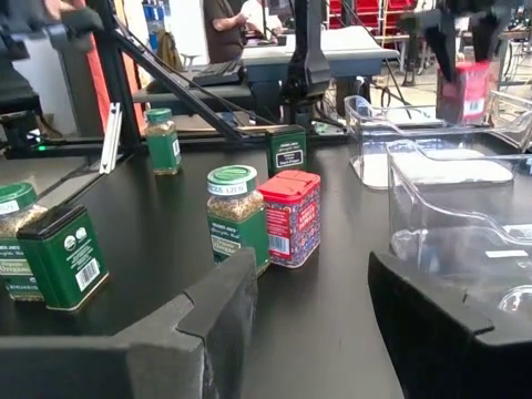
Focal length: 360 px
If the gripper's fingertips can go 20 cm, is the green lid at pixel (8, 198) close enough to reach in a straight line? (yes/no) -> No
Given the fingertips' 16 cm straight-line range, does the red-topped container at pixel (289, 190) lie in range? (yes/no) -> No
